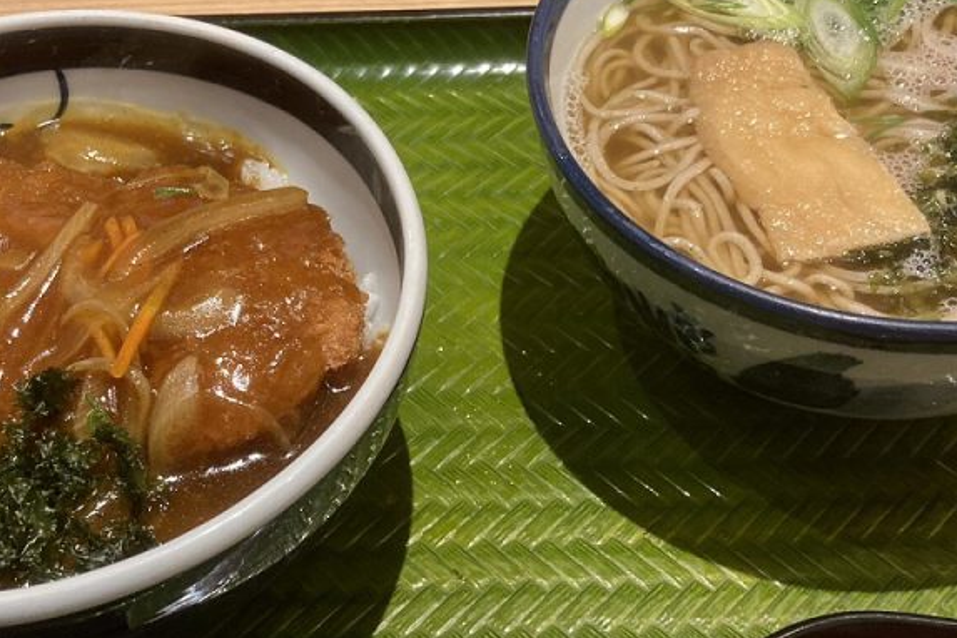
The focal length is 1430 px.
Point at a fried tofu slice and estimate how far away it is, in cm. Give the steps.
Position in the image: (795, 156)
Edge pixels: (705, 54), (877, 244)
Size in pixels = sqrt((877 - 705)^2 + (244 - 54)^2) = 256 px
Physical size ≈ 6.4 cm
Distance = focal length * physical size / size in pixels = 1430 * 6.4 / 256 = 35.8 cm
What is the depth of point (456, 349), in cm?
36.3
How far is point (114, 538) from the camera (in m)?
0.287
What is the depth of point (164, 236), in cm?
32.4
